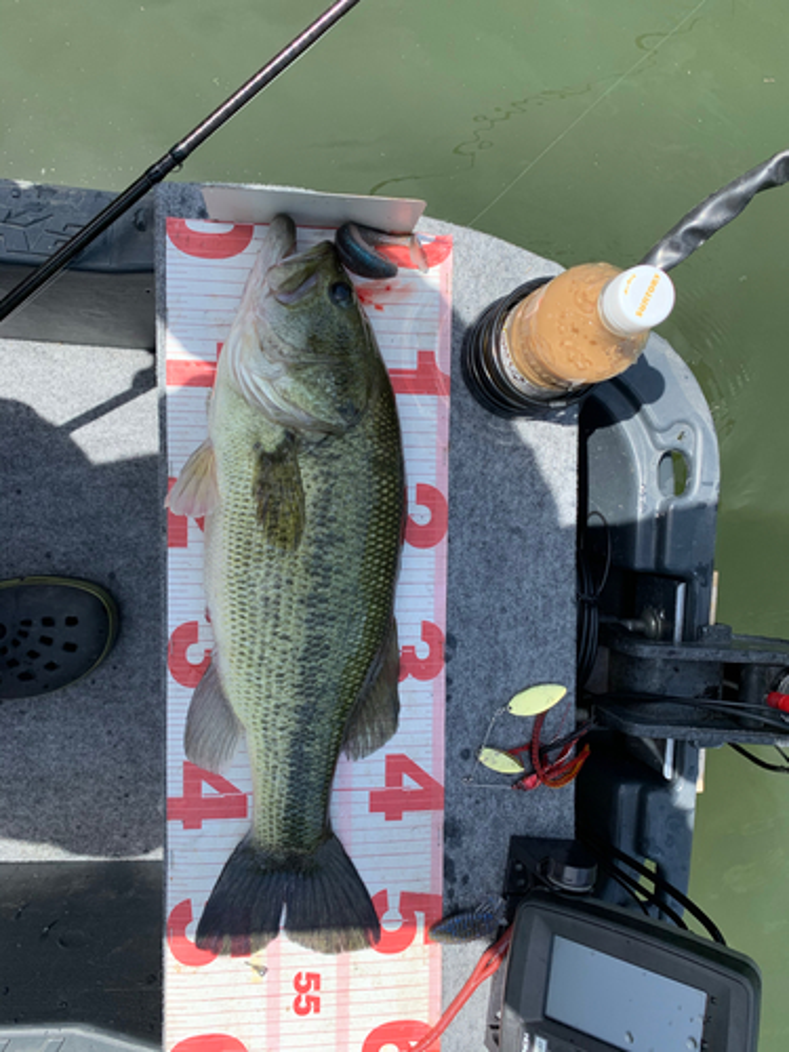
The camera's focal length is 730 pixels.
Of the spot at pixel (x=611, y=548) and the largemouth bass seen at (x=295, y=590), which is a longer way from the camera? spot at pixel (x=611, y=548)
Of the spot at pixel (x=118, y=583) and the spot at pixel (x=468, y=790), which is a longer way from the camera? spot at pixel (x=118, y=583)
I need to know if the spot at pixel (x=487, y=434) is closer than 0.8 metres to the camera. Yep.
